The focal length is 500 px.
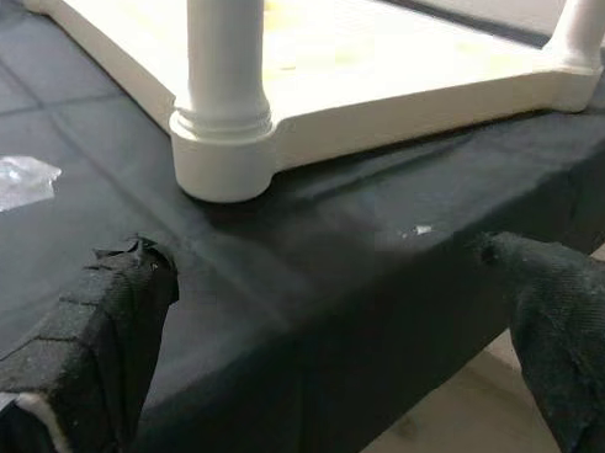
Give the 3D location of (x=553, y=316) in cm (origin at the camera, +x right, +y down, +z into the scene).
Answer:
(4.0, 1.4, 8.1)

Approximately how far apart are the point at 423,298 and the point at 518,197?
0.315 ft

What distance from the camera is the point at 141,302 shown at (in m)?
0.084

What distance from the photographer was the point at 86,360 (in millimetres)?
65

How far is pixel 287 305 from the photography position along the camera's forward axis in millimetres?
208

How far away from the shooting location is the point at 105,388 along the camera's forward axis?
0.070 meters

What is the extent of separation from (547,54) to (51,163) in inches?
16.34

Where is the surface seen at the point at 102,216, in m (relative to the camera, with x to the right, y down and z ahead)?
(-0.101, -0.006, 0.253)

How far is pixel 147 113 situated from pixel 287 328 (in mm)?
228

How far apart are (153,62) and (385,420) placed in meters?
0.274

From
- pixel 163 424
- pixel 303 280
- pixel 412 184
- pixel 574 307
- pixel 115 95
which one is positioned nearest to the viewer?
pixel 574 307

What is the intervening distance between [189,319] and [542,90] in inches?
14.32

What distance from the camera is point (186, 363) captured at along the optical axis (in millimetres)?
181

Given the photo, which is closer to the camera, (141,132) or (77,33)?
(141,132)

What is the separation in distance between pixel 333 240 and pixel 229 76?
0.095m

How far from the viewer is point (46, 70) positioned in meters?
0.422

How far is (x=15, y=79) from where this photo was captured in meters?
0.401

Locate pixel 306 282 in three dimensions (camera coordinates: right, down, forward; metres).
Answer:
(0.002, 0.024, 0.221)

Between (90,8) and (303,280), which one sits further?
(90,8)

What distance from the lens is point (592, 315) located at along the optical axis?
0.073 meters

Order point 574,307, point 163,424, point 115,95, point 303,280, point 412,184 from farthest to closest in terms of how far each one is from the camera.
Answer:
point 115,95, point 412,184, point 303,280, point 163,424, point 574,307

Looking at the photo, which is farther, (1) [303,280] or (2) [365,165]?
(2) [365,165]

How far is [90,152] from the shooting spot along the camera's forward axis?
12.19 inches
